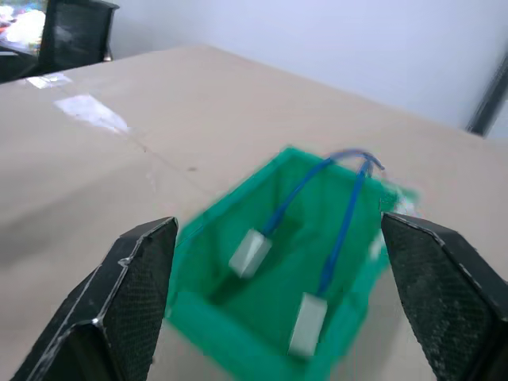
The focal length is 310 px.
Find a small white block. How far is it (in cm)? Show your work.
Position in the image: (255, 246)
Opposite edges: (237, 274), (262, 234)
Apparent size = sqrt((262 - 237)^2 + (274 - 234)^2) = 47 px
Physical size ≈ 3.4 cm
Distance = focal length * physical size / apparent size = 310 * 3.4 / 47 = 22.4 cm
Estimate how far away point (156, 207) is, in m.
0.336
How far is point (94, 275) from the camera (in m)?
0.065
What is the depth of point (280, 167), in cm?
25.4
